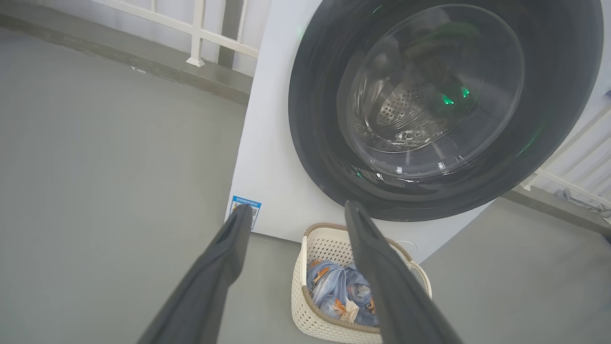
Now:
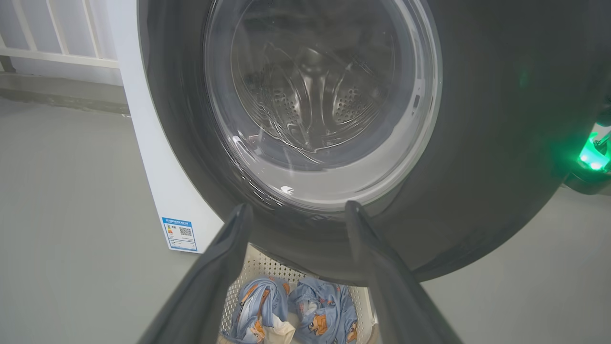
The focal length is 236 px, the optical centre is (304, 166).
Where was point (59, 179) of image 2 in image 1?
[80, 134]
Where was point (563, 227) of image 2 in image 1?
[527, 240]
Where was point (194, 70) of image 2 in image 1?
[343, 72]
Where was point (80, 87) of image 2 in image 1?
[82, 26]
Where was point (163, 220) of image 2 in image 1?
[233, 198]
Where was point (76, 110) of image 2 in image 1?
[77, 52]
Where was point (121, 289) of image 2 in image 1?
[182, 262]
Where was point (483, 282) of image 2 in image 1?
[475, 278]
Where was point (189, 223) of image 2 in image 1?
[258, 205]
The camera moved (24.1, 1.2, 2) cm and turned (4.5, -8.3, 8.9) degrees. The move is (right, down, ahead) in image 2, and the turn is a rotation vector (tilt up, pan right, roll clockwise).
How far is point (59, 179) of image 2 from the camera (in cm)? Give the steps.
In image 1: (80, 134)
Lens distortion: too large to triangulate
Estimated depth ~ 72.4 cm
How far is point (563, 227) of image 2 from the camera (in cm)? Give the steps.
In image 1: (527, 240)
Lens distortion: too large to triangulate
Estimated depth ~ 87.4 cm
